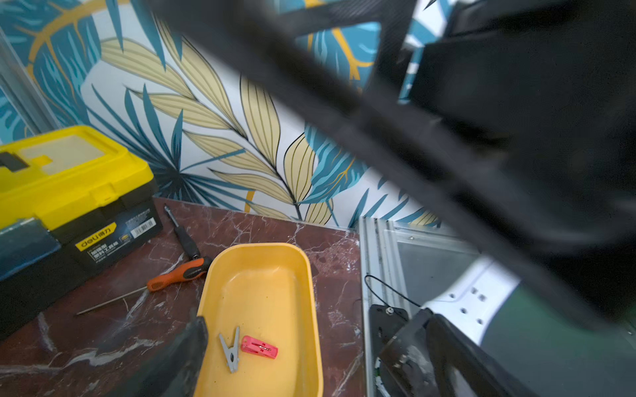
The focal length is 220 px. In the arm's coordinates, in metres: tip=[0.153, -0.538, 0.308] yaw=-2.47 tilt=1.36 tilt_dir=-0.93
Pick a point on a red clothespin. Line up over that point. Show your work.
Red clothespin: at (255, 346)
Going straight down, the gripper lands: below the picture
Error right in the picture: about -0.055 m
Error up in the picture: about 0.082 m
Picture right, in the arm's axes = (cos(yaw), sin(yaw)) = (cos(-2.47), sin(-2.47)) = (-0.783, -0.622)
Picture up, in the arm's axes = (-sin(yaw), cos(yaw)) = (0.622, -0.783)
Move = error right * picture right + error up * picture up = -0.055 * (-0.783, -0.622) + 0.082 * (0.622, -0.783) = (0.094, -0.030) m
Goal = tip + move = (0.153, -0.538) + (0.094, -0.030) = (0.247, -0.568) m
Distance to move = sqrt(0.094^2 + (-0.030)^2) = 0.099 m
Lined up before moving (within 0.02 m)? 0.099 >= 0.02, so no
